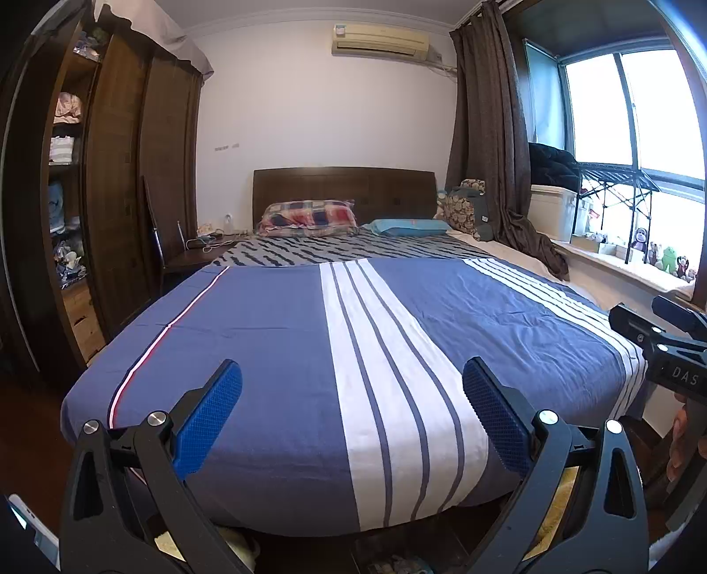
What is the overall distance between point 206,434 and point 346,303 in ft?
2.147

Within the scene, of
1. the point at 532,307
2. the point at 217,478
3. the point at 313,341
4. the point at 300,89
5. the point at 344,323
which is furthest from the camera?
the point at 300,89

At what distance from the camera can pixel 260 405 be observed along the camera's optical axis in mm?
355

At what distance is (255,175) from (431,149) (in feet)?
4.919

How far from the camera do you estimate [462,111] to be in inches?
73.05

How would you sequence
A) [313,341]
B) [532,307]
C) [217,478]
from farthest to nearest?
[532,307]
[313,341]
[217,478]

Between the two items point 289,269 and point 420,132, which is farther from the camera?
point 420,132

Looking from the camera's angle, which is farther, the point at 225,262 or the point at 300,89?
the point at 300,89

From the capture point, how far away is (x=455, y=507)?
37.5cm

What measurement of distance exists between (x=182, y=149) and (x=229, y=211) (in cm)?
70.6

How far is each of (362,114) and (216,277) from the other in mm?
1827

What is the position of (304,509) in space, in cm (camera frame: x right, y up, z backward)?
(-7.2, -32.7, -29.0)

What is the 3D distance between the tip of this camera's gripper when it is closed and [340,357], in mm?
369

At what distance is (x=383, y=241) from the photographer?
1.598 m

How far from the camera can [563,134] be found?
1485mm

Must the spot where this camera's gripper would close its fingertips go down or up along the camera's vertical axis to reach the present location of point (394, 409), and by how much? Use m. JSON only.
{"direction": "down", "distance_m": 0.142}

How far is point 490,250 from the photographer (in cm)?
146.2

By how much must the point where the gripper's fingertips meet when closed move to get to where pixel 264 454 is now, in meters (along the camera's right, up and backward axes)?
(-0.116, -0.184, -0.156)

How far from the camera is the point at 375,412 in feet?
1.142

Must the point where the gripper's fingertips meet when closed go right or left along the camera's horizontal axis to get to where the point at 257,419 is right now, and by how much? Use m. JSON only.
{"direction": "left", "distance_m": 0.135}

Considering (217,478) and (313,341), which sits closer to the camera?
(217,478)

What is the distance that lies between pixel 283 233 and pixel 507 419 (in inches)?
69.15

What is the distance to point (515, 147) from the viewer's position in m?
1.341

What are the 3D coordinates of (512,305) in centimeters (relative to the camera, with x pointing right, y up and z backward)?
(46.8, -6.2, -70.9)

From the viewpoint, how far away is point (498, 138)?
1421mm

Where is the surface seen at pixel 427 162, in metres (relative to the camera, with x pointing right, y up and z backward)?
(0.636, 1.056, -2.128)

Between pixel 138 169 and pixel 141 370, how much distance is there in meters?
1.459
